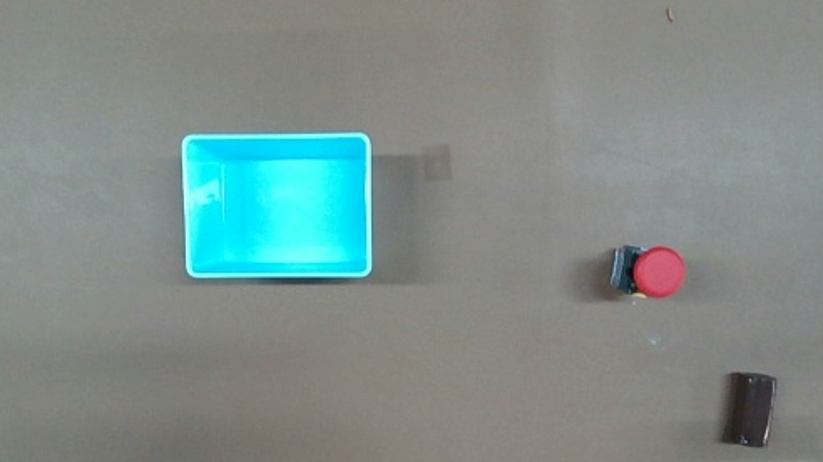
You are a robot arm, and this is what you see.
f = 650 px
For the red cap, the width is 38 mm.
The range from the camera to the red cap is 488 mm.
